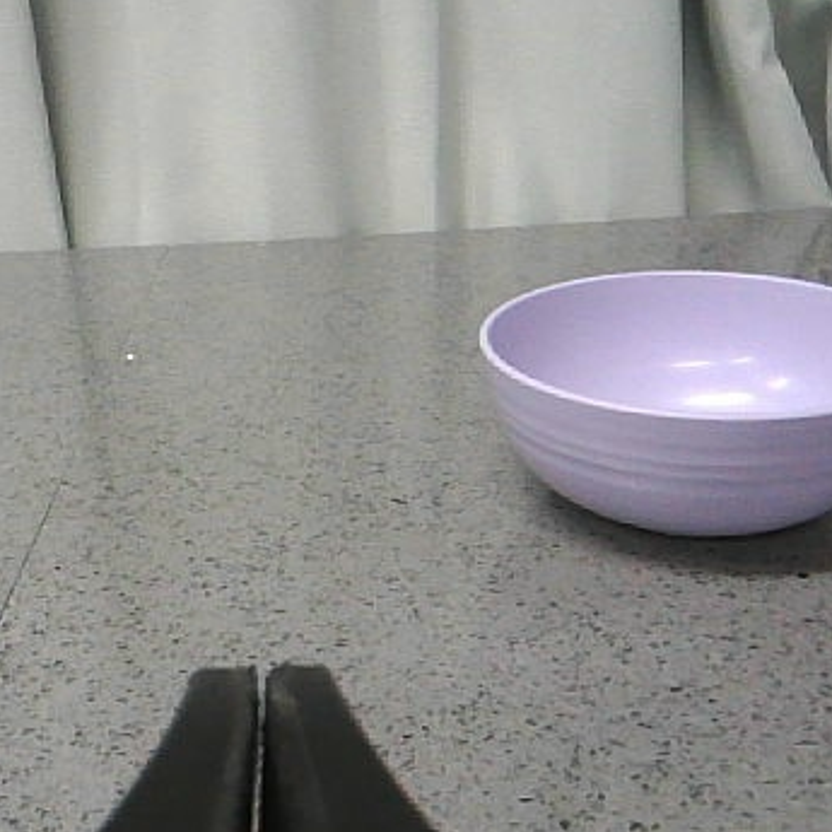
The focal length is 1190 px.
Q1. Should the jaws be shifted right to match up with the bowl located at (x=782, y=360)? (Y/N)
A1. Y

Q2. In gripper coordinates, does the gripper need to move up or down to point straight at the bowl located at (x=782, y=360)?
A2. down

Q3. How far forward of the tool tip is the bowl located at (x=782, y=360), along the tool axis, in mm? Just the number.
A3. 315

